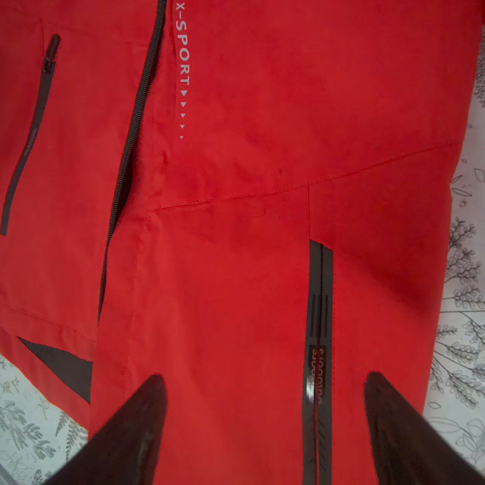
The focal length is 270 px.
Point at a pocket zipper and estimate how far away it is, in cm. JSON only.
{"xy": [48, 64], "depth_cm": 26.8}
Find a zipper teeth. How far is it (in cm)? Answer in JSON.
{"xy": [153, 53], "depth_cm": 20.8}
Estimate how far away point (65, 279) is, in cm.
25.6
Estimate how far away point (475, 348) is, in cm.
16.8
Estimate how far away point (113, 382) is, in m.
0.218
